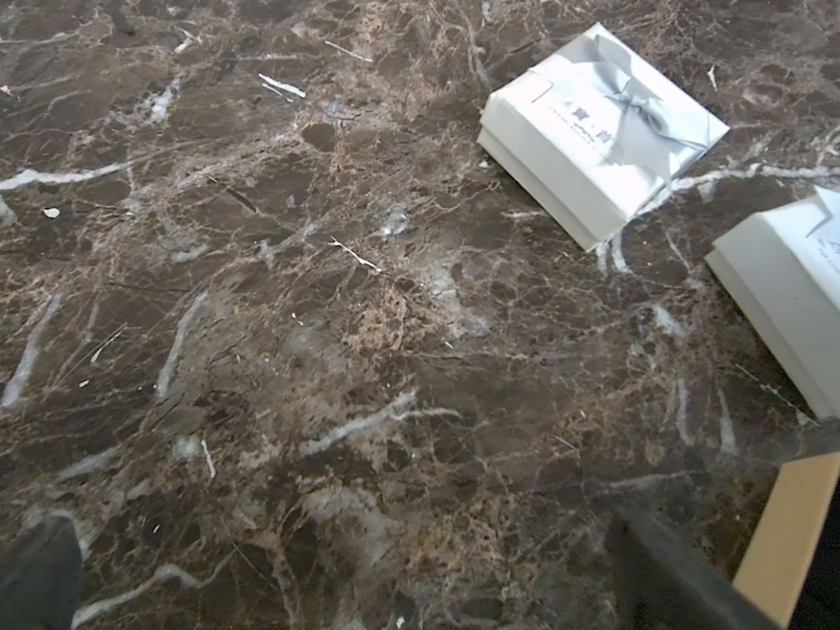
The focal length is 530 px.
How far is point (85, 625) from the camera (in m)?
0.162
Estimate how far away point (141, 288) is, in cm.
21.3
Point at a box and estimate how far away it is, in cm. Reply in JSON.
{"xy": [593, 130], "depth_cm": 21.7}
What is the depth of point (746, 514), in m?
0.192
